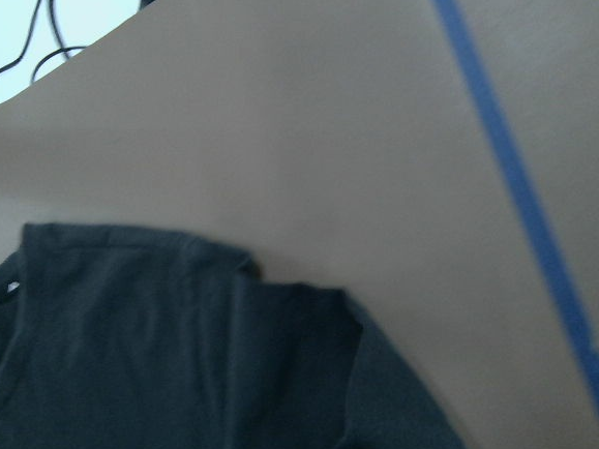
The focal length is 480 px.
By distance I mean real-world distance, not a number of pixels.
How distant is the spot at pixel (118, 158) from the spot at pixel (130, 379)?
5.7 in.
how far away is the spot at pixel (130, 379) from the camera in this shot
11.6 in.
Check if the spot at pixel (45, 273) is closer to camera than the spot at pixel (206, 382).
No.
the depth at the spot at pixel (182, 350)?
11.0 in.
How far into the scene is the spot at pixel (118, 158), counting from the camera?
12.8 in.
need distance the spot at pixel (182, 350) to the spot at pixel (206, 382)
1.0 in.
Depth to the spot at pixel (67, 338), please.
12.7 in.
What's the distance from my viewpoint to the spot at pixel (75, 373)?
12.4 in.
